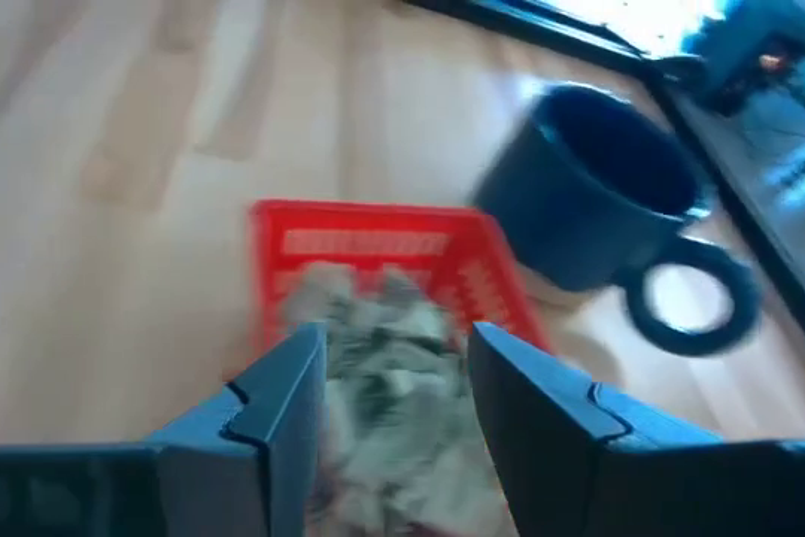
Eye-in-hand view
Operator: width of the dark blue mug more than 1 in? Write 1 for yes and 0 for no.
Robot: 1
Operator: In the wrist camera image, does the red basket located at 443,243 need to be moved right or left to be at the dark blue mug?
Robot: Right
